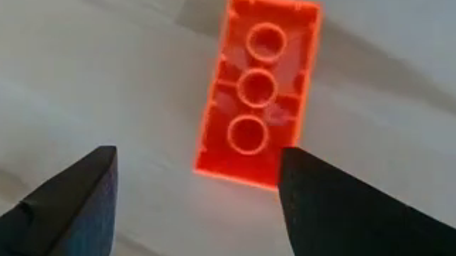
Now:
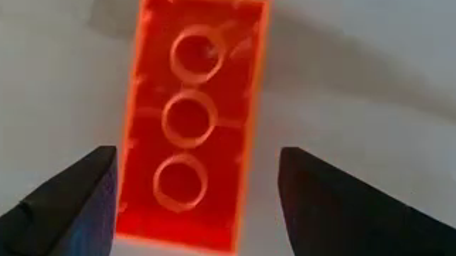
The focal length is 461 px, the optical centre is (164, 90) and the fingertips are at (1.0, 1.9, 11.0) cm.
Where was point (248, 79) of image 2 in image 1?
[303, 63]
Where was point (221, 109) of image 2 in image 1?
[282, 83]
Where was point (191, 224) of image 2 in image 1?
[255, 164]
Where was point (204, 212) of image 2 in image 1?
[265, 156]
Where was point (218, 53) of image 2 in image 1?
[282, 43]
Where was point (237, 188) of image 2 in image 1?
[291, 140]
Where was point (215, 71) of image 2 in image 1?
[279, 56]
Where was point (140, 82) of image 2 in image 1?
[223, 59]
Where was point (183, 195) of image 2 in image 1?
[250, 143]
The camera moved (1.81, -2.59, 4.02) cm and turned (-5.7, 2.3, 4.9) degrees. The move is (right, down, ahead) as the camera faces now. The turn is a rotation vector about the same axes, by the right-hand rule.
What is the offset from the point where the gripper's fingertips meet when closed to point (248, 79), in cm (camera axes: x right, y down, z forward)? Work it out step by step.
Same point in image 1: (303, 63)
Lens distortion: small
With the camera's turn undone = (303, 63) rotated by (5.7, -2.3, -4.9) degrees = (280, 6)
Disparity in y = 6 − 79 = -73 px
Pixels from centre = 6 − 90 = -84 px
Depth = (focal length × move down − pixels from centre × move ahead) / disparity = (461 × (-2.59) − (-84) × 4.02) / (-73) = (-1193.99 − (-337.68)) / (-73) = -856.31 / (-73) = 11.7 cm
Right of the camera = (x − centre x) × depth / focal length = (248 − 164) × 11.7 / 461 = 2.1 cm
Down from the camera = (y − centre y) × depth / focal length = (79 − 90) × 11.7 / 461 = -0.3 cm
From the fingertips = (right, down, depth) − fingertips = (2.1, -0.3, 11.7) − (1.0, 1.9, 11.0) = (1.1, -2.2, 0.7) cm
Would the fingertips close on that exact spot? maybe
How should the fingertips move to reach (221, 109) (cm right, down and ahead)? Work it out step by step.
Same point in image 1: (282, 83)
Lens distortion: small
With the camera's turn undone = (282, 83) rotated by (5.7, -2.3, -4.9) degrees = (260, 28)
Disparity in y = 28 − 109 = -81 px
Pixels from centre = 28 − 90 = -62 px
Depth = (focal length × move down − pixels from centre × move ahead) / disparity = (461 × (-2.59) − (-62) × 4.02) / (-81) = (-1193.99 − (-249.24)) / (-81) = -944.75 / (-81) = 11.7 cm
Right of the camera = (x − centre x) × depth / focal length = (221 − 164) × 11.7 / 461 = 1.4 cm
Down from the camera = (y − centre y) × depth / focal length = (109 − 90) × 11.7 / 461 = 0.5 cm
From the fingertips = (right, down, depth) − fingertips = (1.4, 0.5, 11.7) − (1.0, 1.9, 11.0) = (0.4, -1.4, 0.7) cm
Would the fingertips close on that exact spot? maybe
